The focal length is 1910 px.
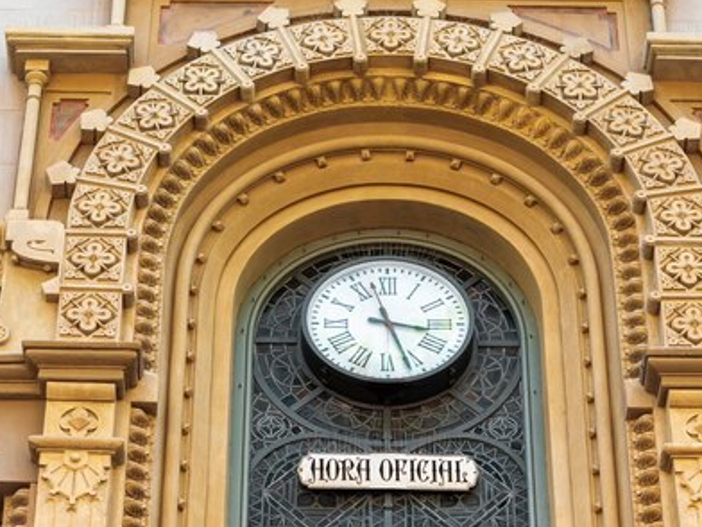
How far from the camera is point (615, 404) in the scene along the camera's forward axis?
13.9 meters

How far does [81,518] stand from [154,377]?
1.37 meters

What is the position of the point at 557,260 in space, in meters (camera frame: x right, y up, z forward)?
(1.63, 0.02, 15.01)

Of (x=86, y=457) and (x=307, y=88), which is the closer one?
(x=86, y=457)

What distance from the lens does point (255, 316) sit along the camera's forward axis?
1509cm

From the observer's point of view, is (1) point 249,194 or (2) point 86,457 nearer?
(2) point 86,457

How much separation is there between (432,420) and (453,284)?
4.08 ft

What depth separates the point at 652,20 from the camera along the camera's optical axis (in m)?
15.6

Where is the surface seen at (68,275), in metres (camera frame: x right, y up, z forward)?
(-2.04, -0.08, 13.80)

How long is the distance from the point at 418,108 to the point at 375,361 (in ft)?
7.27

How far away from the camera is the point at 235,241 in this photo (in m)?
15.2

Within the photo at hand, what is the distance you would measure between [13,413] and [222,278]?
228 cm

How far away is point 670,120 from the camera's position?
595 inches

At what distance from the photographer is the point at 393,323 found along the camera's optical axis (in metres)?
14.8

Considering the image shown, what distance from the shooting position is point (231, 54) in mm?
15291

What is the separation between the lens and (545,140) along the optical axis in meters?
15.2

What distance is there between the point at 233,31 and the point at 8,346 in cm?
353

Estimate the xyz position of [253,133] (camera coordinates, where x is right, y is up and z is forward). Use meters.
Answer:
(-0.78, 1.03, 15.20)

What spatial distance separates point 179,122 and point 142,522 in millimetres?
3409

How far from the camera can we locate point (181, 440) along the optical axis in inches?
541

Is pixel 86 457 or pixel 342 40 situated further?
pixel 342 40
